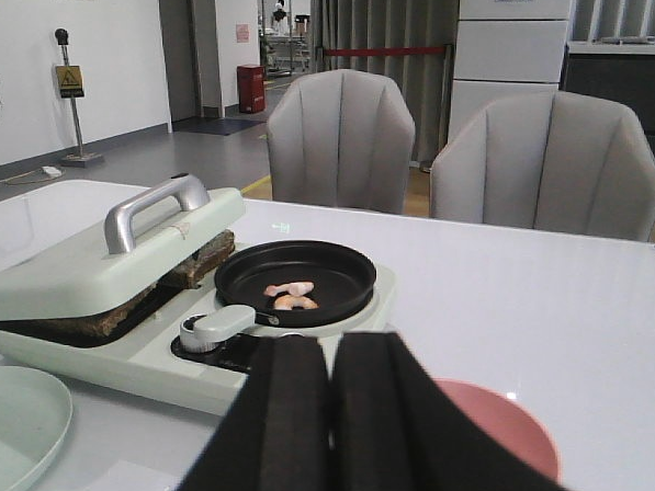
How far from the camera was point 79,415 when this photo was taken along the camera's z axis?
468 mm

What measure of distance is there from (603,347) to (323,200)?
138.1 centimetres

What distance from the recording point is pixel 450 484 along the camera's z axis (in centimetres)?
6.7

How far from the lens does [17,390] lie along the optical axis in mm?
484

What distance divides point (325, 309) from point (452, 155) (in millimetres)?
886

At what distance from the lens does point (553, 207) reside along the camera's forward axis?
127.8 cm

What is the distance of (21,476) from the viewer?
0.40 meters

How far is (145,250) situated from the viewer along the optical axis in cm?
47.5

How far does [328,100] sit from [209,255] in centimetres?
133.1

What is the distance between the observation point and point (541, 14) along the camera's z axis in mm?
2855

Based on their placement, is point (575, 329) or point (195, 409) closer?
point (195, 409)

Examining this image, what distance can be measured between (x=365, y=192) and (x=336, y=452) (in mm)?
1798

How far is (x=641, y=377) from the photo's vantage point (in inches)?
20.76

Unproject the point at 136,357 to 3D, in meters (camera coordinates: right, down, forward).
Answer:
(-0.157, 0.092, 0.448)

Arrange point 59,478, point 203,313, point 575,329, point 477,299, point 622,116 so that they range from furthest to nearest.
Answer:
1. point 622,116
2. point 477,299
3. point 575,329
4. point 203,313
5. point 59,478

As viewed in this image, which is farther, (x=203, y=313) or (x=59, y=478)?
(x=203, y=313)

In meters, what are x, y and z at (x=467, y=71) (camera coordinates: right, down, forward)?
(0.812, -1.007, 3.124)

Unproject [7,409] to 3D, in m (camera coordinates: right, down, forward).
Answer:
(-0.275, 0.140, 0.467)

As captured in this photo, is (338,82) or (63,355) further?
(338,82)

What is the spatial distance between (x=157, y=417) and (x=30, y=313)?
0.460ft

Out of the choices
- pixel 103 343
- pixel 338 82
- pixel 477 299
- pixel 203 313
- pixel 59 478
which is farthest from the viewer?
pixel 338 82

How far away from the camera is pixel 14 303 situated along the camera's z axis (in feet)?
1.53

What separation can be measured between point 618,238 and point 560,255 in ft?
1.54
